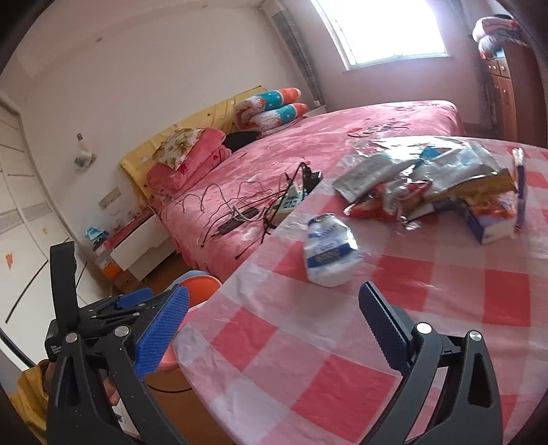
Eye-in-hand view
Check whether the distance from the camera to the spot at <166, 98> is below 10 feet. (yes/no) Yes.
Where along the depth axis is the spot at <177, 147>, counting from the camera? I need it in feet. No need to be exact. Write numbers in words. Five feet.
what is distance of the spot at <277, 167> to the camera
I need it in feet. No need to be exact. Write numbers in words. Three feet.
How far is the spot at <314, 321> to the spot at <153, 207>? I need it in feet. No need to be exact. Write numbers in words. Six feet.
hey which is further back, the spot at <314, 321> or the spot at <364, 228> The spot at <364, 228>.
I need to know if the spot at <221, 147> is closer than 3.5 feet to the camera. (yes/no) No.
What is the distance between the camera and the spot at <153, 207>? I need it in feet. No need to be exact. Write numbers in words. Five feet.
